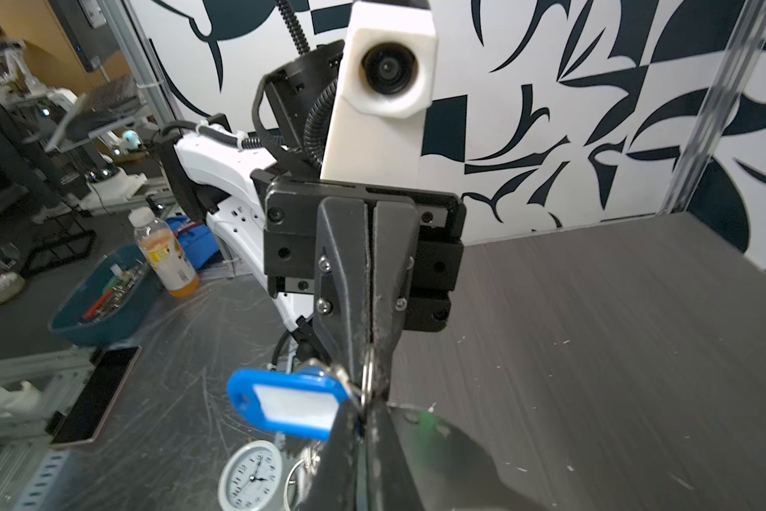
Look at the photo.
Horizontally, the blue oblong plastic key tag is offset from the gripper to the left.
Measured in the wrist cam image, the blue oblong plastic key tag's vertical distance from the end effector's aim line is 3 millimeters up.
